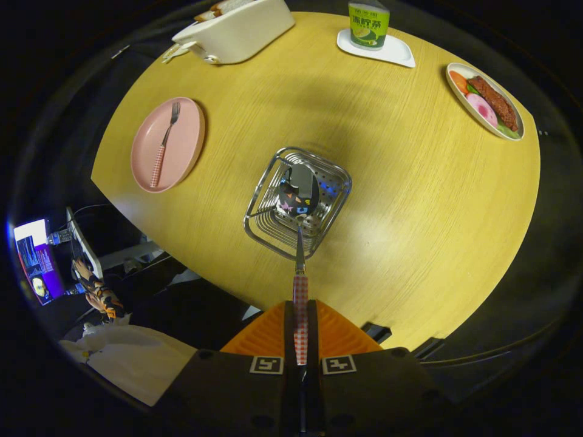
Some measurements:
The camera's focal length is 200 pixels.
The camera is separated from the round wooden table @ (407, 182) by 9.3 inches.
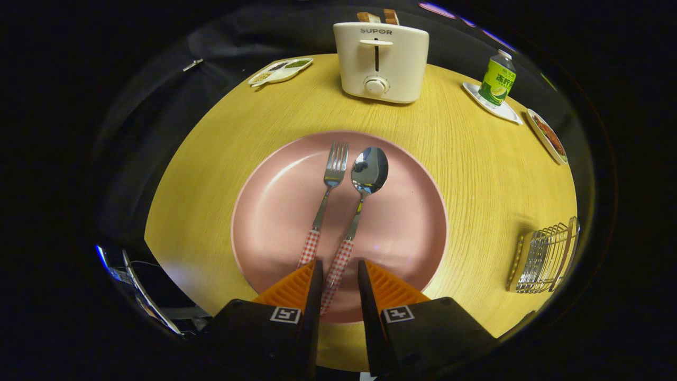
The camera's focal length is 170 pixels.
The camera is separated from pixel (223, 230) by 7.2 inches.
